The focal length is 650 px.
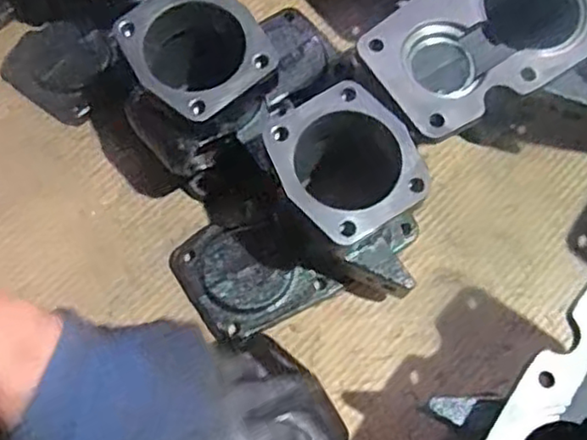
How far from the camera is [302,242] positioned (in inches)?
20.87

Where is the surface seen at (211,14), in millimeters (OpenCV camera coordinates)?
(-61, -154, 493)

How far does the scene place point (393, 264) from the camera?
1.577ft

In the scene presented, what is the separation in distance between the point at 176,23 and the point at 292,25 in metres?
0.134

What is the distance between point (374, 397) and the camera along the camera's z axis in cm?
51.4

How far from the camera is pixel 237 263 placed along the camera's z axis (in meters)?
0.525

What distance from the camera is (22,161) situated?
56.5 centimetres

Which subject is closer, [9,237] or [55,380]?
[55,380]

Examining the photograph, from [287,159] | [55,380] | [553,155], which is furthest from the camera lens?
[553,155]

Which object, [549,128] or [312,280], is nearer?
[312,280]

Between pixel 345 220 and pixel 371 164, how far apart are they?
120 mm

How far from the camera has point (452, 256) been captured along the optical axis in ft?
1.809

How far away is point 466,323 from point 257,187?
0.205m

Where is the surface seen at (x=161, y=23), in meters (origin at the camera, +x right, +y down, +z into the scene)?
(-0.098, -0.146, 0.488)

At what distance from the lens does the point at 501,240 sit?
1.823 feet

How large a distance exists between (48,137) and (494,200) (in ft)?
1.286

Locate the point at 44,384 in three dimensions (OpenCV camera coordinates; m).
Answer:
(-0.115, 0.076, 0.306)

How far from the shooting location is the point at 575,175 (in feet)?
1.875

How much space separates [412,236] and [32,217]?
1.038 ft

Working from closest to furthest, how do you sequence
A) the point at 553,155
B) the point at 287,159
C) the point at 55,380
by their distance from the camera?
1. the point at 55,380
2. the point at 287,159
3. the point at 553,155

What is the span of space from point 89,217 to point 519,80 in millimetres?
355

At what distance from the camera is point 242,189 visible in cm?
54.9

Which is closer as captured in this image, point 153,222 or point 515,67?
point 515,67
